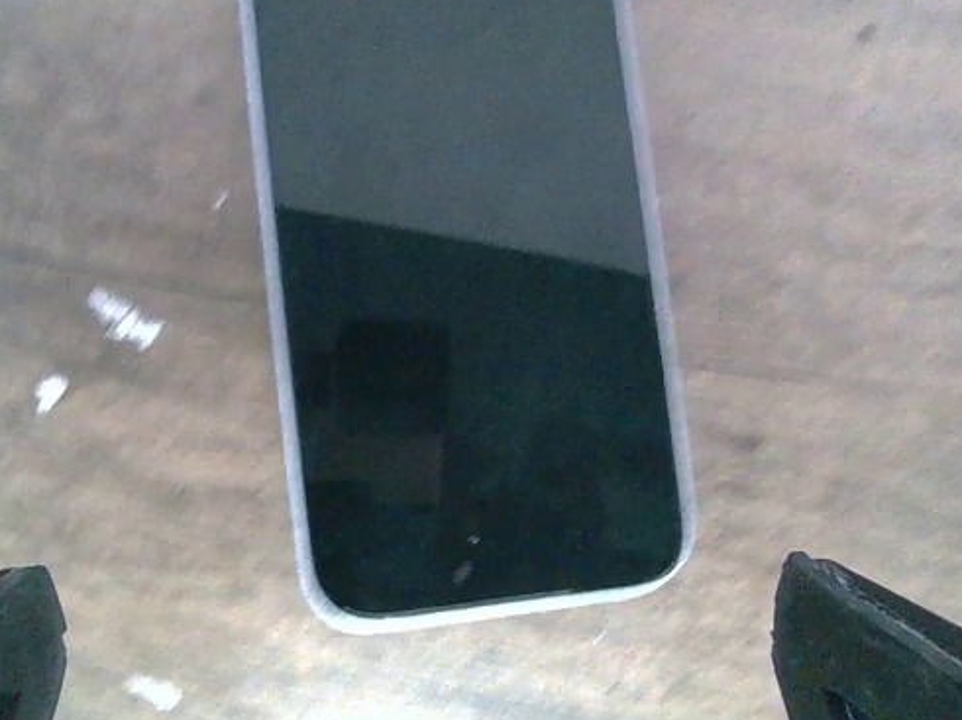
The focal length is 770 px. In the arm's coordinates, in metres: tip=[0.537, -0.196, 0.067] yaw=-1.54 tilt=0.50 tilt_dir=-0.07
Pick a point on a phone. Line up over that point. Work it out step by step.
Phone: at (480, 397)
Going straight down, the gripper lands at: (405, 541)
Error right in the picture ≈ 0.014 m
Error up in the picture ≈ 0.025 m
Picture right, in the arm's axes = (cos(yaw), sin(yaw)) = (cos(-1.54), sin(-1.54)) = (0.031, -1.000)
Picture up, in the arm's axes = (-sin(yaw), cos(yaw)) = (1.000, 0.031)
Move = error right * picture right + error up * picture up = 0.014 * (0.031, -1.000) + 0.025 * (1.000, 0.031) = (0.025, -0.013) m
Goal = tip + move = (0.537, -0.196) + (0.025, -0.013) = (0.562, -0.209) m
Length of the move = sqrt(0.025^2 + (-0.013)^2) = 0.028 m
Lined up to begin with (within 0.02 m)? 0.028 >= 0.02, so no
